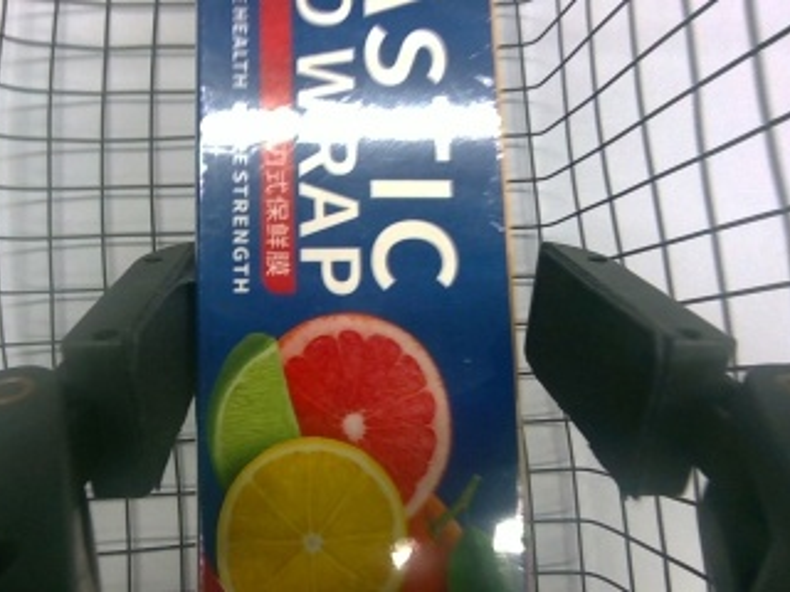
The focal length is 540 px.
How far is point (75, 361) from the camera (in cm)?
7.0
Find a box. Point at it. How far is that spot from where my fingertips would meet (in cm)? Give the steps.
Where the fingertips would meet: at (357, 273), depth ≈ 10.8 cm
Box: at (356, 408), depth ≈ 7.4 cm
Forward = object depth - fingertip depth = 7.4 - 10.8 = -3.4 cm
Right of the fingertips ≈ -0.2 cm
Down from the fingertips ≈ 2.0 cm
Distance = sqrt(forward^2 + right^2 + down^2) = sqrt((-3.4)^2 + (-0.2)^2 + 2.0^2) = 3.9 cm
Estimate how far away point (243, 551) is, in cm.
7.1
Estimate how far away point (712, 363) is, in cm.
7.0
